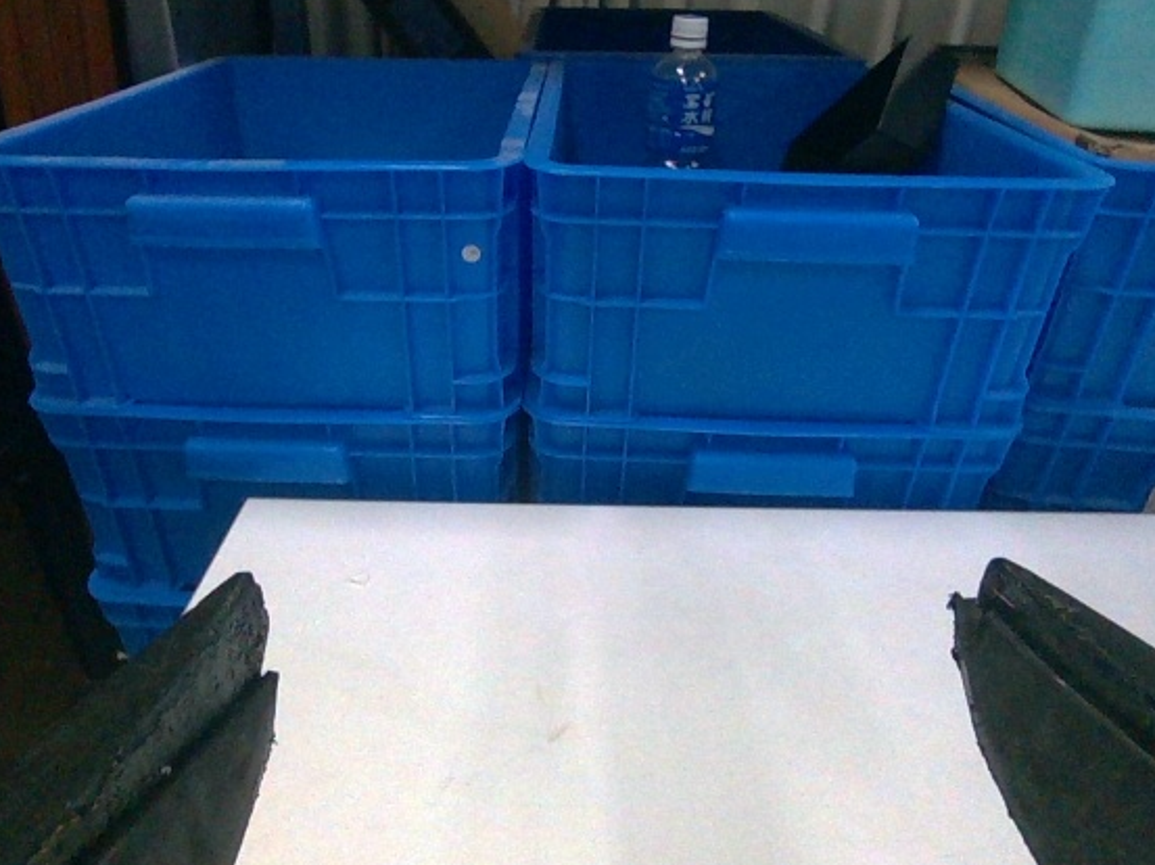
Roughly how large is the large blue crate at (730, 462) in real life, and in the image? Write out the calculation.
True size ≈ 29.3 cm
Edge pixels: (533, 453), (988, 476)
Apparent size = √((988 − 533)² + (476 − 453)²) = 456 px
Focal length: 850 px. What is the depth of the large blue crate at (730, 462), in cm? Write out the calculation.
Depth = focal length × true size ÷ apparent size = 850 × 29.3 ÷ 456 = 54.6 cm
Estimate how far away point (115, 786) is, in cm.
7.1
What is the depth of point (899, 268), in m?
0.465
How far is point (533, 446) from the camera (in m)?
0.546
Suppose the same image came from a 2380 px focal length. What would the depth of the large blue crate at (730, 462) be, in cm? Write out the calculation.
Depth = focal length × true size ÷ apparent size = 2380 × 29.3 ÷ 456 = 152.9 cm
